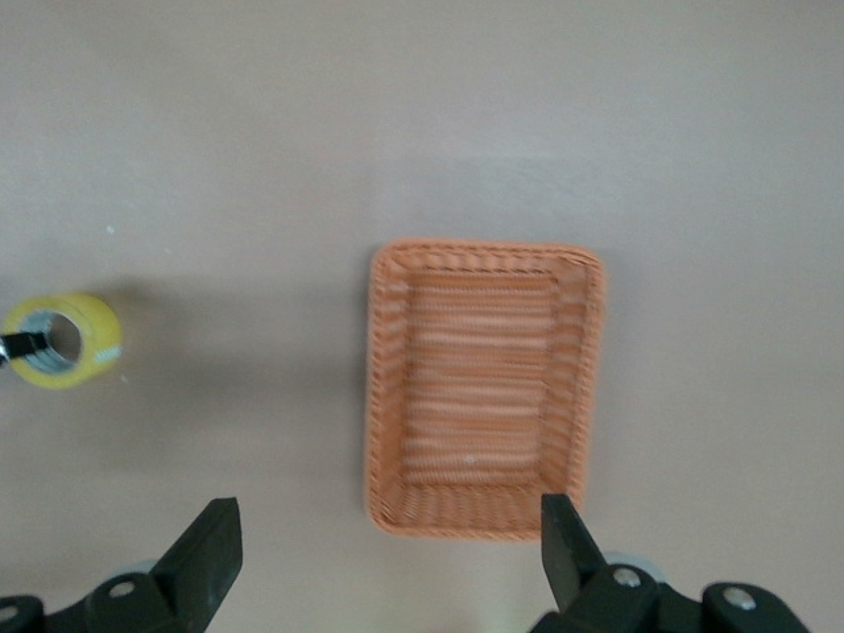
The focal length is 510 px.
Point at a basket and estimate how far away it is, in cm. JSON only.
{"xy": [484, 329], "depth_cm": 59.4}
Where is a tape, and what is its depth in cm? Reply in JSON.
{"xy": [57, 368], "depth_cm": 57.5}
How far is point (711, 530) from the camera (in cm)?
63.5
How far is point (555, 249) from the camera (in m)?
0.523
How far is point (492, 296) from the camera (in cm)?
58.7
